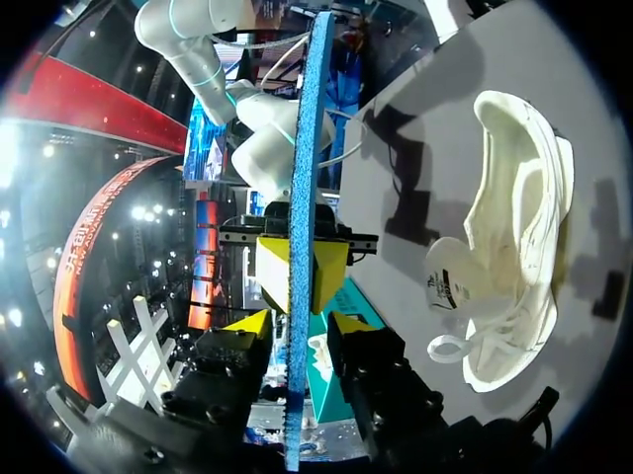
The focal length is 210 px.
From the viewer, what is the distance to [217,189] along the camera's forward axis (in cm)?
507.7

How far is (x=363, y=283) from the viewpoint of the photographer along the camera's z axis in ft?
1.957

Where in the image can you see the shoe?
(509, 257)

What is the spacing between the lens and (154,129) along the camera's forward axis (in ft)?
9.795

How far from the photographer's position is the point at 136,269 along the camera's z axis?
3669 mm

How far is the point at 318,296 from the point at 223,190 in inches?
222.76

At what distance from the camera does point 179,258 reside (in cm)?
517.4

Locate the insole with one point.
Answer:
(308, 148)

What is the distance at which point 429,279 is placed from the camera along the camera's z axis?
111 mm

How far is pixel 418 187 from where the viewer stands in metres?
0.359

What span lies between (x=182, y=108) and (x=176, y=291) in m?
5.340

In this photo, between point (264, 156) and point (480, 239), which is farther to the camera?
point (264, 156)

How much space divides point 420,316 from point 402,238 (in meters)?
0.170

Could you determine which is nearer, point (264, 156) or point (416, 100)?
point (264, 156)

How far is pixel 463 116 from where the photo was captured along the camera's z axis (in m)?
0.218

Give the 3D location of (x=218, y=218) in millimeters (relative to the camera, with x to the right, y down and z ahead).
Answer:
(-2446, -476, 5208)

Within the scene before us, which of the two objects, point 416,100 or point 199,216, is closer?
point 416,100

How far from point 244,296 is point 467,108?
241.93 inches

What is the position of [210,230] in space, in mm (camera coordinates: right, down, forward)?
(-2692, -162, 5219)
